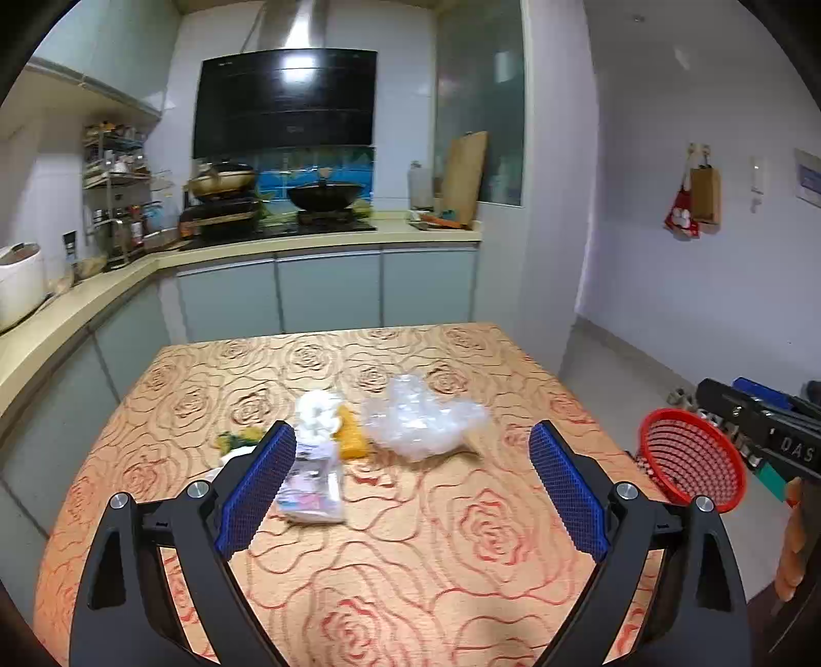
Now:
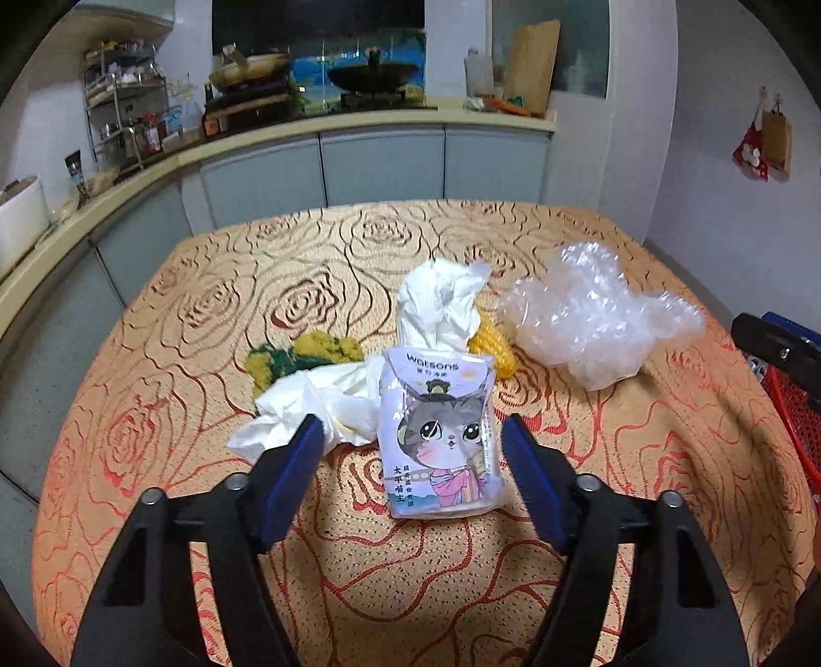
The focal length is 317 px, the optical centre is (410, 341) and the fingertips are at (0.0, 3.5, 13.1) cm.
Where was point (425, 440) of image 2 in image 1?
[293, 476]
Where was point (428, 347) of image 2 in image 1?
[310, 437]
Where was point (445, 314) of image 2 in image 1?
[317, 420]
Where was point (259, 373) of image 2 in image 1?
[223, 447]
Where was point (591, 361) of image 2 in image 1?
[406, 444]
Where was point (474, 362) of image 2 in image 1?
[326, 444]
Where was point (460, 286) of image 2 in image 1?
[326, 405]
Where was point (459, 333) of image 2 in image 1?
[326, 430]
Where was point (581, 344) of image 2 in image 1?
[397, 434]
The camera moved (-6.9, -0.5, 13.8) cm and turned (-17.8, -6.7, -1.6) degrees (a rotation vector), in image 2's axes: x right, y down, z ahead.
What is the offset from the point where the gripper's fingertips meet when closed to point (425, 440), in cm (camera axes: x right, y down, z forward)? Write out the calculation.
Match in image 1: (293, 476)
Lens distortion: too large to triangulate
Estimated depth ≈ 10.9 cm
Right of the camera = (x - centre x) · depth / focal length = (425 - 410) · 10.9 / 317 = 0.5 cm
Down from the camera = (y - centre y) · depth / focal length = (440 - 341) · 10.9 / 317 = 3.4 cm
From the fingertips = (right, down, depth) - fingertips = (0.5, 3.4, 10.9) - (0.0, 3.5, 13.1) = (0.5, -0.1, -2.2) cm
Between the fingers? yes
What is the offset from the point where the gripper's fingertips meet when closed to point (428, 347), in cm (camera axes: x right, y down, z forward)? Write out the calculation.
Match in image 1: (310, 437)
Lens distortion: too large to triangulate
Estimated depth ≈ 15.3 cm
Right of the camera = (x - centre x) · depth / focal length = (428 - 410) · 15.3 / 317 = 0.9 cm
Down from the camera = (y - centre y) · depth / focal length = (347 - 341) · 15.3 / 317 = 0.3 cm
From the fingertips = (right, down, depth) - fingertips = (0.9, 0.3, 15.3) - (0.0, 3.5, 13.1) = (0.9, -3.2, 2.2) cm
Between the fingers? no
